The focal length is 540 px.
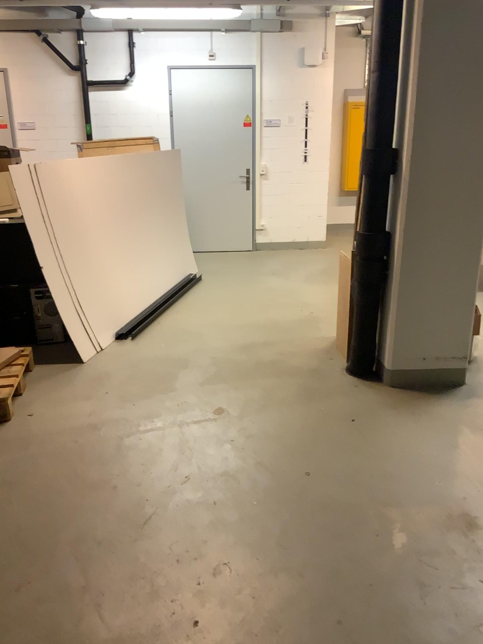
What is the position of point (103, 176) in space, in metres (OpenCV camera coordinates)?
(-1.16, -1.18, 4.55)

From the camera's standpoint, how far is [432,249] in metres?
3.11

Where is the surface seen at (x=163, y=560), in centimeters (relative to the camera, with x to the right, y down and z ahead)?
(-29, 92, 201)

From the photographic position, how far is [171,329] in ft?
14.5

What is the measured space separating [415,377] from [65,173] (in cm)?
289

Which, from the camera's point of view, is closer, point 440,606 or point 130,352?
point 440,606

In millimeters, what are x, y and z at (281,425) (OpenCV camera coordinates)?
(227, 605, 2945)

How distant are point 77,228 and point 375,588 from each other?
3.24 metres

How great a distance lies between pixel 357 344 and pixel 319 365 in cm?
37

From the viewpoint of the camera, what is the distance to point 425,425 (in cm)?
292

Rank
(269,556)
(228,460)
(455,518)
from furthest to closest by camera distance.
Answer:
(228,460)
(455,518)
(269,556)

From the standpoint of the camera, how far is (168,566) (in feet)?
6.53

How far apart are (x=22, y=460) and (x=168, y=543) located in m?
0.98

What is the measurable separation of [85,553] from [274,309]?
10.2 feet

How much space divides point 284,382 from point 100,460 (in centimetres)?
130

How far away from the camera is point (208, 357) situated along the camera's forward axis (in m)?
3.85

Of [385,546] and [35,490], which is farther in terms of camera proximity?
[35,490]

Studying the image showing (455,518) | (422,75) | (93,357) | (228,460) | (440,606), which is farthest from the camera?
(93,357)

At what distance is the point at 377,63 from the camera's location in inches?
112

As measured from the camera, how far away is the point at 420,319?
3256 millimetres

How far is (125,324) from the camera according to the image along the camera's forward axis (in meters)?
4.45

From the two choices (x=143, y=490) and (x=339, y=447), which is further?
(x=339, y=447)

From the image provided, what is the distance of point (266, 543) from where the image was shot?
2.09m
